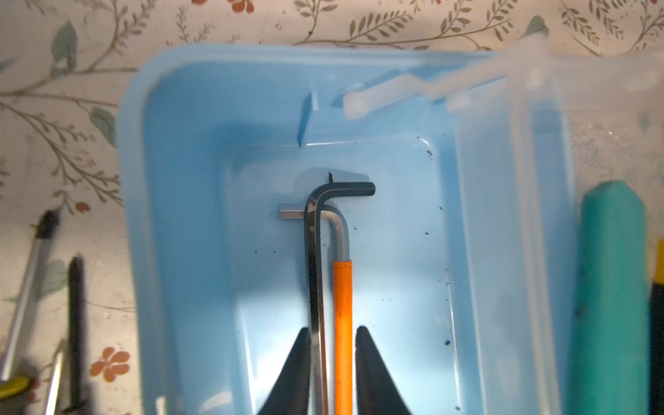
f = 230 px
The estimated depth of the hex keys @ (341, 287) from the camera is 13.6 cm.
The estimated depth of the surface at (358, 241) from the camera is 14.7 cm.
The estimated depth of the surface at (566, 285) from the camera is 8.6 cm.
